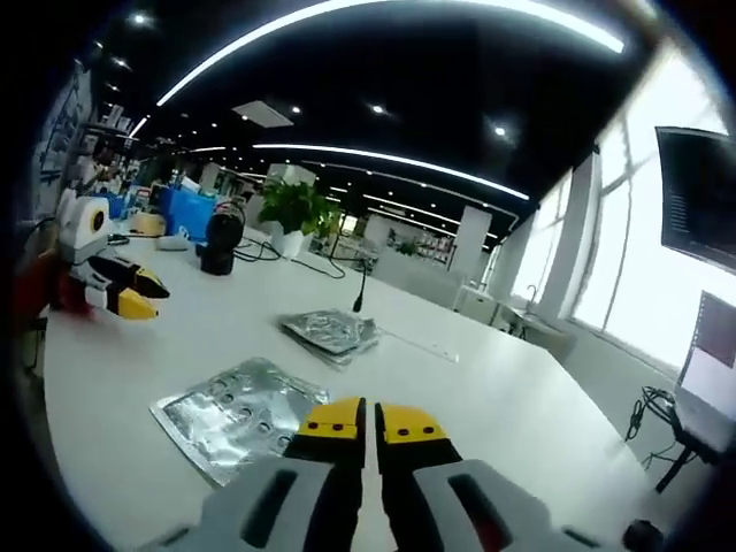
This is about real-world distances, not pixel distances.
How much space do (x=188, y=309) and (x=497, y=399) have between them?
1.689 feet

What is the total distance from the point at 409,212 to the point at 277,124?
10.865 feet

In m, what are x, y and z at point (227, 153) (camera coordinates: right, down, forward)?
(-4.014, -3.398, 4.765)

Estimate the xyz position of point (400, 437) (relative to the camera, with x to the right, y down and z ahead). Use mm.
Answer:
(7, 54, 73)

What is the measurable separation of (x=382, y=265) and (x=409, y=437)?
119.2 centimetres

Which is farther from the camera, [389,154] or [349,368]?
[389,154]

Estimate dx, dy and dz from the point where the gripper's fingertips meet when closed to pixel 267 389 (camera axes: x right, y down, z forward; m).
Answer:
(-0.128, 0.054, 0.087)

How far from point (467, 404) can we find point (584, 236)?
7.114 feet

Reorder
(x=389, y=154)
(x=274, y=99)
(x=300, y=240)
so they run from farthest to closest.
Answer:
1. (x=389, y=154)
2. (x=274, y=99)
3. (x=300, y=240)

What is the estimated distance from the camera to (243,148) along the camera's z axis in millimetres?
4811

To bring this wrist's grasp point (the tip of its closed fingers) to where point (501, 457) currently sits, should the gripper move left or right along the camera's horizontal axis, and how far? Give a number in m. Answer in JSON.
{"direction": "right", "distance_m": 0.132}

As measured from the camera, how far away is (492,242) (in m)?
5.474

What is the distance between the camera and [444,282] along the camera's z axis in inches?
45.80

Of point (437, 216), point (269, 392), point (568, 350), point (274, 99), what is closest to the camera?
point (269, 392)

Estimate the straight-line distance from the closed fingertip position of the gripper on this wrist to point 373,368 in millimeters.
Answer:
228

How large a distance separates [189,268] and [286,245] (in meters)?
0.548

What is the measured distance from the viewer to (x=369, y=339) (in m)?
0.391

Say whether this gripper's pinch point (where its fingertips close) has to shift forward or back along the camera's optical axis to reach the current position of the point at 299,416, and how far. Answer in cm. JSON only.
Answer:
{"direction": "forward", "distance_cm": 6.9}

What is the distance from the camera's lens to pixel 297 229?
895mm

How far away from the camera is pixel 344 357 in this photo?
0.336m

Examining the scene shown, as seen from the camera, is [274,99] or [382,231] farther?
[382,231]

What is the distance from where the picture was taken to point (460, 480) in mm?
48

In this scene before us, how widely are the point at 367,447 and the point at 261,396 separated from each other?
0.114 meters

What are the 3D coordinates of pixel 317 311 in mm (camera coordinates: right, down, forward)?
(-120, 53, 455)

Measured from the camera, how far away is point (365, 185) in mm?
5315

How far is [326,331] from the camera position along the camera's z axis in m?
0.371

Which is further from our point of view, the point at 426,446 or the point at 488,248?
the point at 488,248
